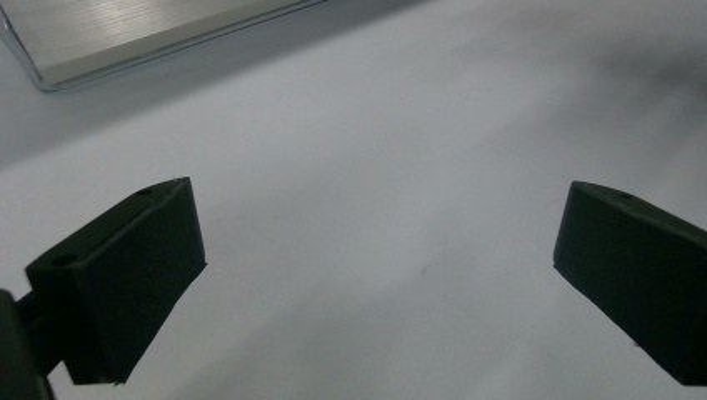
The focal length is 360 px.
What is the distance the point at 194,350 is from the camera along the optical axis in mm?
122

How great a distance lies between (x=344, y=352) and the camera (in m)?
0.12

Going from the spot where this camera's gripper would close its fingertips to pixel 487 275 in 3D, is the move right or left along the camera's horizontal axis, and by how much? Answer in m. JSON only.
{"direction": "right", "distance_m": 0.044}

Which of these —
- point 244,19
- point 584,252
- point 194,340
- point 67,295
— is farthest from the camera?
point 244,19

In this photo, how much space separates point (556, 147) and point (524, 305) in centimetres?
9.7

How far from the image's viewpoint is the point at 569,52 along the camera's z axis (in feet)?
0.82

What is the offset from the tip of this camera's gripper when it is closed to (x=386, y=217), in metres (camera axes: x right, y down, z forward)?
(0.004, 0.006, 0.047)

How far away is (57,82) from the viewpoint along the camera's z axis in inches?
7.63

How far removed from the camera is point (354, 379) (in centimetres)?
11.9

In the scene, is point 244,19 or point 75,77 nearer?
point 75,77

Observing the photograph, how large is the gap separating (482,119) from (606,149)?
2.60 inches

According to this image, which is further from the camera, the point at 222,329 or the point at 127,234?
the point at 222,329

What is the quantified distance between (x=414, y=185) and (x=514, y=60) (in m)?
0.14

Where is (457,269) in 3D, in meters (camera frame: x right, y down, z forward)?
(0.042, 0.028, 0.145)

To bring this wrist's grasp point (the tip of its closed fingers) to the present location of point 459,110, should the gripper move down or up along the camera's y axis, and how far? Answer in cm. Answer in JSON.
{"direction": "up", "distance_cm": 5.3}

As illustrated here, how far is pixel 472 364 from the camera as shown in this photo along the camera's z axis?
0.12 m

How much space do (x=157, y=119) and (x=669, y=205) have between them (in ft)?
0.85

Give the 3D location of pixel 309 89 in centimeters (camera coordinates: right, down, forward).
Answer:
(-2.6, -6.5, 21.1)

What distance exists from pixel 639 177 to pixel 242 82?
0.719 ft

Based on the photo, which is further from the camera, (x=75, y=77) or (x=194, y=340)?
(x=75, y=77)

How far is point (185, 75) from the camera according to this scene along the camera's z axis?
213 millimetres

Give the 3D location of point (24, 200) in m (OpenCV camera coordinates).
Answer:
(-0.142, 0.000, 0.155)

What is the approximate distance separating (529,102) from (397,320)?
158 millimetres

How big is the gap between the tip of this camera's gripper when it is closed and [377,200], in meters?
0.05

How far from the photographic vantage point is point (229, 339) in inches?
4.91

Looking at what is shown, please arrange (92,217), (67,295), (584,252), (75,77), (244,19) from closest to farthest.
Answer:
(67,295)
(584,252)
(92,217)
(75,77)
(244,19)

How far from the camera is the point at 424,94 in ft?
0.70
